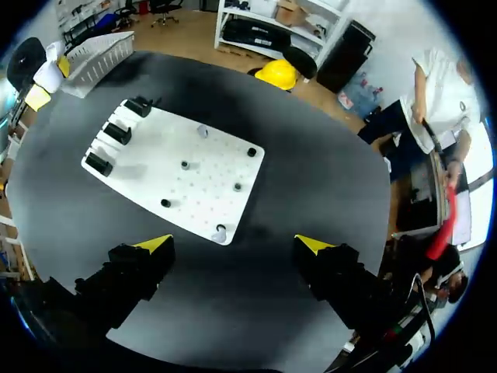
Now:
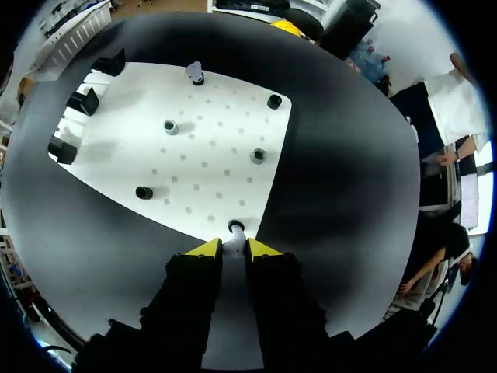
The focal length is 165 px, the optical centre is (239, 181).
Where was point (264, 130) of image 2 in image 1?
[243, 170]
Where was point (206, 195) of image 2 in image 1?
[203, 208]
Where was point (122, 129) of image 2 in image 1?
[151, 160]
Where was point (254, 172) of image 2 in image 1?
[234, 196]
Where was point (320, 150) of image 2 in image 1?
[282, 184]
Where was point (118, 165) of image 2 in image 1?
[147, 184]
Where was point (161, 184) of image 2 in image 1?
[176, 199]
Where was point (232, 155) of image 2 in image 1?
[221, 185]
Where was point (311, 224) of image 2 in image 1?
[272, 233]
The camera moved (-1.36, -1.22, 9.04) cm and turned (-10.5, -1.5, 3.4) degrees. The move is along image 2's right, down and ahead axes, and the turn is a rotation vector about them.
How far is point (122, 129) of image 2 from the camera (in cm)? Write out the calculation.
In image 1: (151, 160)
Lens distortion: too large to triangulate
Depth by eye: about 12.9 cm
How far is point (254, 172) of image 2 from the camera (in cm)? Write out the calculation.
In image 1: (234, 196)
Lens distortion: small
Without the rotation = (234, 196) rotated by (10.5, 1.5, -3.4) degrees = (238, 166)
Parallax in x = 238 - 254 = -16 px
Pixels from centre = 238 - 239 = -1 px
Depth = (focal length * move right - pixels from centre * move ahead) / parallax = (165 * (-1.36) - (-1) * 9.04) / (-16) = (-224.4 - (-9.04)) / (-16) = -215.36 / (-16) = 13.5 cm
